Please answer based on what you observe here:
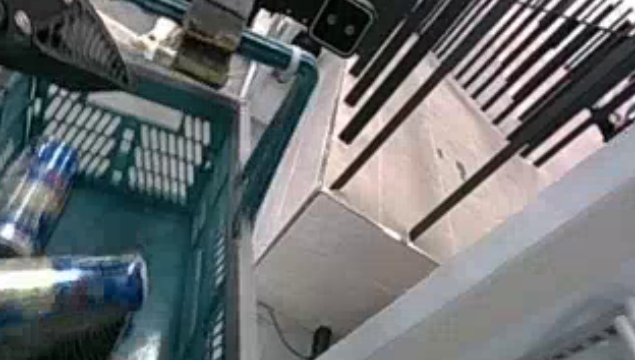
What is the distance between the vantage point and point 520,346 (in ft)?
1.108

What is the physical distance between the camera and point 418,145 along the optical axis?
1.866 metres

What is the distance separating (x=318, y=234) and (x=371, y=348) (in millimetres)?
894

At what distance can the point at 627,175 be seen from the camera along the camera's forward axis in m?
0.260

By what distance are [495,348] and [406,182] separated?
47.83 inches

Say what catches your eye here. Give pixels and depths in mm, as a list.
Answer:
- basket [239,310]: 242 mm
- pale box [342,249]: 1284 mm

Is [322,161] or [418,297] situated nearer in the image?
[418,297]

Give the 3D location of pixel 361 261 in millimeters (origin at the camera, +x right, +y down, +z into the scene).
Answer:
(125, 239, 1300)

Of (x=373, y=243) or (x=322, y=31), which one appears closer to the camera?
(x=322, y=31)

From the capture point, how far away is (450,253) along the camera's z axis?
1.348 m

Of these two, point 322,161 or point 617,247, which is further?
point 322,161

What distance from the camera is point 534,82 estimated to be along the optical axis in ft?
11.088

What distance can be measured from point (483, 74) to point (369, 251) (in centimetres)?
293.5

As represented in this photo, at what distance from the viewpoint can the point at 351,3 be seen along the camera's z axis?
36.6 centimetres

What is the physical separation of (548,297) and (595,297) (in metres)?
0.028

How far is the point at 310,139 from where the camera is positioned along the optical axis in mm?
1658

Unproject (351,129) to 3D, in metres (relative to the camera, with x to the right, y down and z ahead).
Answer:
(0.105, -0.164, 1.451)

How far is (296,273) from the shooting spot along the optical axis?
136.1 cm
